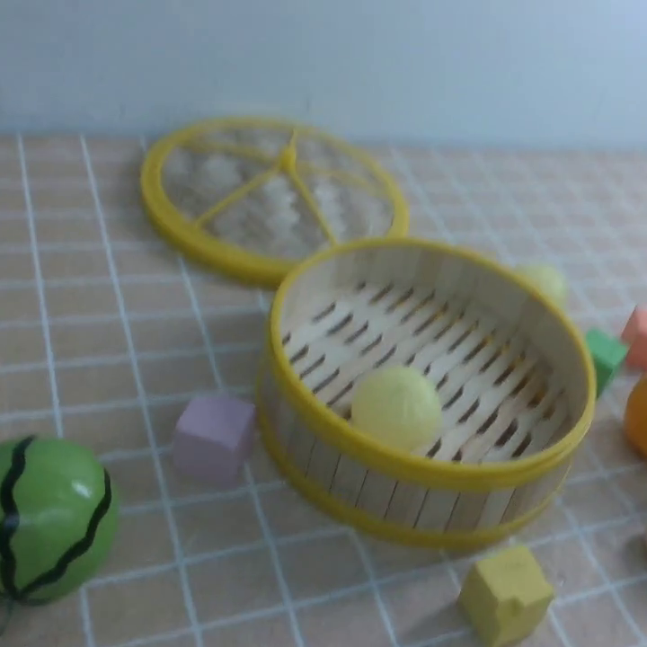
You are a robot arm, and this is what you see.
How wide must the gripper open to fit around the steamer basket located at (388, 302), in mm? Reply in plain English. The width across the steamer basket located at (388, 302) works out to 207mm.
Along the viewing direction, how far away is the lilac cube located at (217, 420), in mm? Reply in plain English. Along the camera's viewing axis, the lilac cube located at (217, 420) is 466mm out.
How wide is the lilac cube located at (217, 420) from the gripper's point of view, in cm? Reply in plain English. Width-wise, the lilac cube located at (217, 420) comes in at 4.3cm.
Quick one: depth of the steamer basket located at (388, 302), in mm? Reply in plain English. The steamer basket located at (388, 302) has a depth from the camera of 602mm.
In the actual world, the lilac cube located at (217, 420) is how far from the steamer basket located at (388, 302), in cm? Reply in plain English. The distance of the lilac cube located at (217, 420) from the steamer basket located at (388, 302) is about 17.9cm.
